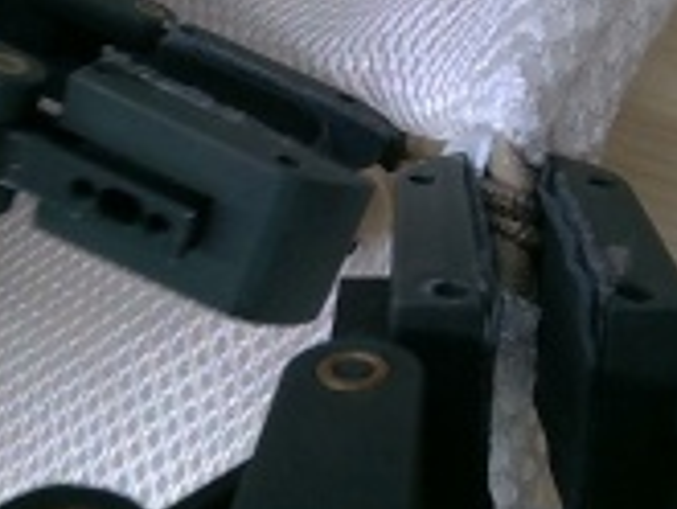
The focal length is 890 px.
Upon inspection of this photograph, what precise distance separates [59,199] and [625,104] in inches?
3.66

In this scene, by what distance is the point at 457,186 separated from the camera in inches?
3.87

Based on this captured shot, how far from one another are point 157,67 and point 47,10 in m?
0.021

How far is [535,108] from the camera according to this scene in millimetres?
99

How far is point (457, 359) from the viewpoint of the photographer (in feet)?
0.252

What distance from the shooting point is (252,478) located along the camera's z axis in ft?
0.199

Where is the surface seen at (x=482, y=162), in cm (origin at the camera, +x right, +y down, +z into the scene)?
(1.7, -1.1, 10.2)

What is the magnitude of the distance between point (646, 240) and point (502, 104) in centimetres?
2.5

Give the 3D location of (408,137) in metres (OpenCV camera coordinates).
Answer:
(0.011, -0.018, 0.138)

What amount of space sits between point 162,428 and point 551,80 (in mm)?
97

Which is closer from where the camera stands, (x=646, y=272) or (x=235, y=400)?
(x=646, y=272)

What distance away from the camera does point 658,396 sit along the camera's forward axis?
74mm

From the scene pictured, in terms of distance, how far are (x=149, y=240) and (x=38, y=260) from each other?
0.225ft

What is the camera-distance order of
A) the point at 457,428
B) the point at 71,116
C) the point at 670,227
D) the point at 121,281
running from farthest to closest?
the point at 121,281
the point at 670,227
the point at 71,116
the point at 457,428

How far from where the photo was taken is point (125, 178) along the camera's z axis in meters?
0.119

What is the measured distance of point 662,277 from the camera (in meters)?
0.078

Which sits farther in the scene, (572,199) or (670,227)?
(670,227)

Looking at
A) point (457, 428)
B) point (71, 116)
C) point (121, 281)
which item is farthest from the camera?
point (121, 281)

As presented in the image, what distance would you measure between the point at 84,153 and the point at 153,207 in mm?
12

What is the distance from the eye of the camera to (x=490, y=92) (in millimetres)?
101

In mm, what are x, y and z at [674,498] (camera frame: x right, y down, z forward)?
(28, 20, 73)

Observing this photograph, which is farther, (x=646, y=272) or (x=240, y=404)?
(x=240, y=404)

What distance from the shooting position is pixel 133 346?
169 millimetres
